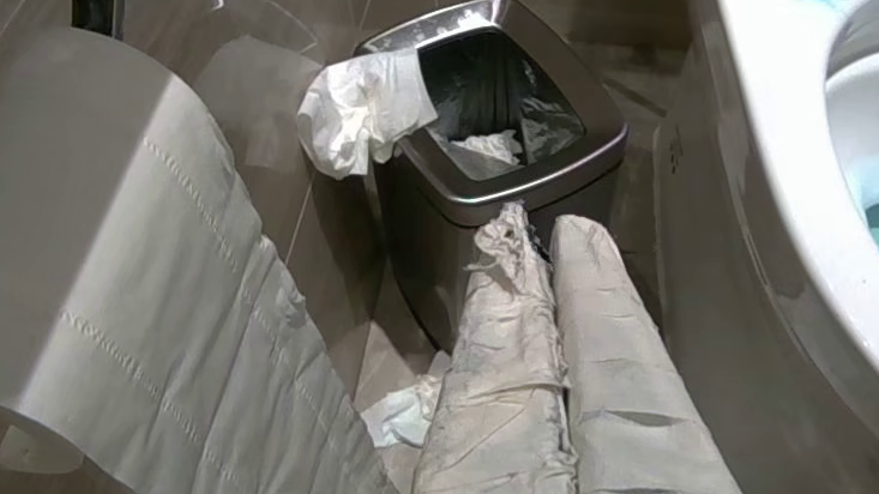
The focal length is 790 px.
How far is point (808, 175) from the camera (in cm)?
44.0
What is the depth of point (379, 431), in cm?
79.5
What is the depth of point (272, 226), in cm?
55.2
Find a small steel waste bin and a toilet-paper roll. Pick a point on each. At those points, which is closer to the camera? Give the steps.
Small steel waste bin: pixel (515, 90), depth ~ 73.0 cm
Toilet-paper roll: pixel (67, 294), depth ~ 18.4 cm
Comparison: 18.4 < 73.0
Answer: toilet-paper roll
